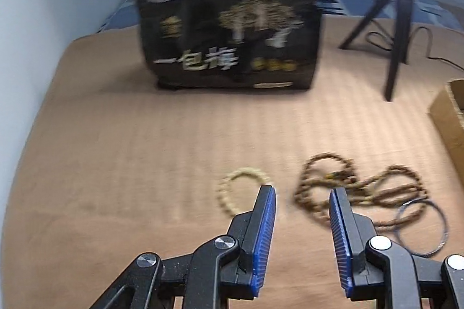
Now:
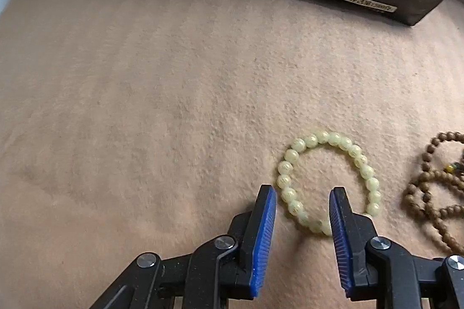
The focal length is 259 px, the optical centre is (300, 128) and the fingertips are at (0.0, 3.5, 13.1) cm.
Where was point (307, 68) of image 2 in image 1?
[233, 135]
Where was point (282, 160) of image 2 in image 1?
[222, 184]
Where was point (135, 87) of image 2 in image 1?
[146, 159]
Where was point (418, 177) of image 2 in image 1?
[300, 184]
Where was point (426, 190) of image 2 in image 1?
[305, 190]
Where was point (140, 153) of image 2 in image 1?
[152, 190]
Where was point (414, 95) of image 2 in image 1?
[302, 137]
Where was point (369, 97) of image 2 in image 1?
[270, 144]
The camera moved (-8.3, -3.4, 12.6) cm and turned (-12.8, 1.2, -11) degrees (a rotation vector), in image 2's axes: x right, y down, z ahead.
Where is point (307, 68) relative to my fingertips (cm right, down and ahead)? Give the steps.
Match in image 1: (233, 135)
Lens distortion: small
With the camera's turn undone = (233, 135) rotated by (12.8, -1.2, 11) degrees = (231, 63)
Parallax in x = 231 - 307 = -76 px
Pixels from centre = 231 - 300 = -69 px
Depth = (focal length * move right - pixels from centre * move ahead) / parallax = (259 * (-8.3) - (-69) * 12.6) / (-76) = (-2149.7 - (-869.4)) / (-76) = -1280.3 / (-76) = 16.8 cm
Right of the camera = (x - centre x) * depth / focal length = (307 - 300) * 16.8 / 259 = 0.5 cm
Down from the camera = (y - centre y) * depth / focal length = (68 - 128) * 16.8 / 259 = -3.9 cm
From the fingertips = (right, down, depth) - fingertips = (0.5, -3.9, 16.8) - (0.0, 3.5, 13.1) = (0.5, -7.4, 3.7) cm
Would closing now pinch that exact spot? no
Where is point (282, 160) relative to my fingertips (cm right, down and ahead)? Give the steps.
Match in image 1: (222, 184)
Lens distortion: too large to triangulate
Depth: about 13.9 cm
Right of the camera = (x - centre x) * depth / focal length = (282 - 300) * 13.9 / 259 = -1.0 cm
Down from the camera = (y - centre y) * depth / focal length = (160 - 128) * 13.9 / 259 = 1.7 cm
From the fingertips = (right, down, depth) - fingertips = (-1.0, 1.7, 13.9) - (0.0, 3.5, 13.1) = (-1.0, -1.8, 0.8) cm
Would closing now pinch that exact spot? maybe
